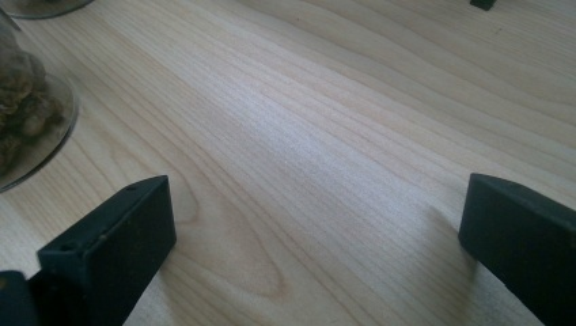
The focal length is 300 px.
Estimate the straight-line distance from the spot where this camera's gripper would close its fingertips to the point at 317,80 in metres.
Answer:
0.039

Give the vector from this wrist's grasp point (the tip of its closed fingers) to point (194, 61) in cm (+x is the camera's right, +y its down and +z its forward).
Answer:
(-4.7, -4.8, 0.8)

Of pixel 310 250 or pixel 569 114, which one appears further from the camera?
pixel 569 114

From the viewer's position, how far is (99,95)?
0.368ft

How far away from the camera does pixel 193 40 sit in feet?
0.415

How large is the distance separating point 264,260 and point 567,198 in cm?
9.7

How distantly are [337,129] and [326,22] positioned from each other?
5.8 cm

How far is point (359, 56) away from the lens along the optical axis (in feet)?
0.400

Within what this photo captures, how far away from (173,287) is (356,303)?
1.98 inches

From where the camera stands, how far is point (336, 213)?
0.091 metres

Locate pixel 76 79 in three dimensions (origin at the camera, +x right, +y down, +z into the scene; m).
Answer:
(-0.083, -0.033, 0.116)

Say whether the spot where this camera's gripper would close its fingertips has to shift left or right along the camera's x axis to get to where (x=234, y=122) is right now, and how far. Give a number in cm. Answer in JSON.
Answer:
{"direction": "left", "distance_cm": 2.8}

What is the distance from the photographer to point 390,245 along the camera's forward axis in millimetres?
86

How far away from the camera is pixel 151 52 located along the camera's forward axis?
4.85 inches

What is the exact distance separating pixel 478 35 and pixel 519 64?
2.1cm

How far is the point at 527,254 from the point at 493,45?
0.101 meters

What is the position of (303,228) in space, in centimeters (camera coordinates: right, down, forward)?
(0.5, 2.0, 8.9)

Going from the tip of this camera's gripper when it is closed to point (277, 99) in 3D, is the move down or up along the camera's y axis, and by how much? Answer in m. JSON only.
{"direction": "up", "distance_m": 0.030}

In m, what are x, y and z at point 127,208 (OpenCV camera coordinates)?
(-0.032, 0.009, 0.059)

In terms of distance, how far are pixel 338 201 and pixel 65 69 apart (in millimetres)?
120

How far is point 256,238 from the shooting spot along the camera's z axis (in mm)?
87

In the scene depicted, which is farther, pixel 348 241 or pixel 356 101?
pixel 356 101

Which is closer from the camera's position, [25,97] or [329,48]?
[25,97]

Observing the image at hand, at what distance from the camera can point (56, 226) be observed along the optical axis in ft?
0.291

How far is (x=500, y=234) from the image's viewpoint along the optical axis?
0.223 feet
